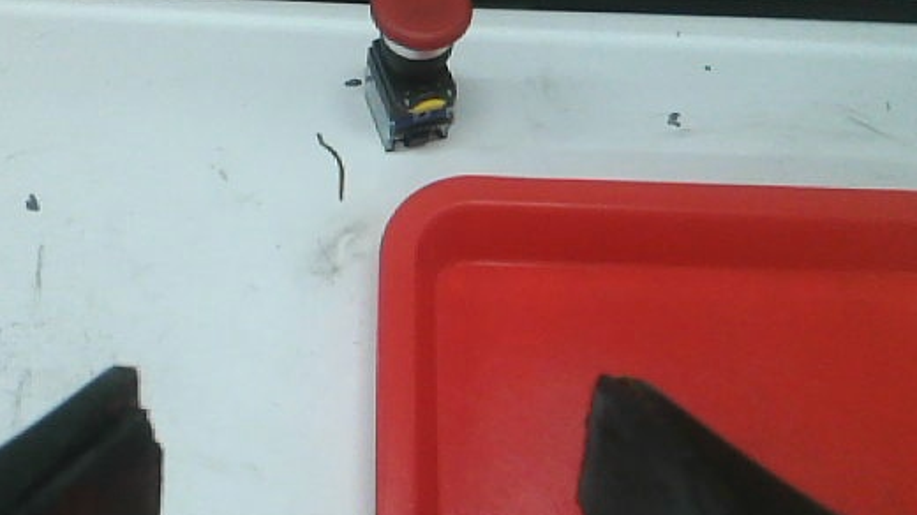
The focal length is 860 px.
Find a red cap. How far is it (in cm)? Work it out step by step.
Position in the image: (418, 4)
Edge pixels: (371, 7), (471, 7)
Size in pixels = 471 - 371 = 100 px
True size: about 3.7 cm
Depth = focal length * true size / size in pixels = 860 * 3.7 / 100 = 31.8 cm
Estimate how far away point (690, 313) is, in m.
0.344
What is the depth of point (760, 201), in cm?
33.7
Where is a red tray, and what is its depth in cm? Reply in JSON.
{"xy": [782, 309], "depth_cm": 34.7}
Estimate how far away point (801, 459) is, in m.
0.320
